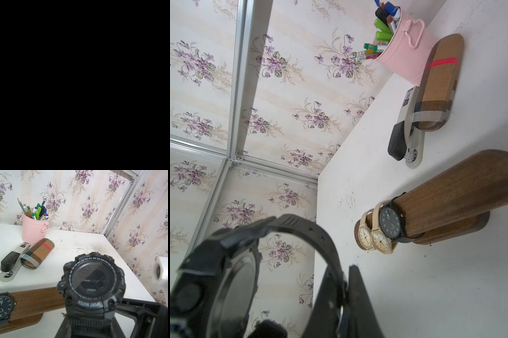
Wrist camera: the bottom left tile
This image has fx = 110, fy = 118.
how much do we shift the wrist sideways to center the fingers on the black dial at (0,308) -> Left: 0.166 m.
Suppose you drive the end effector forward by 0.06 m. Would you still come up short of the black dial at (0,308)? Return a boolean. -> True
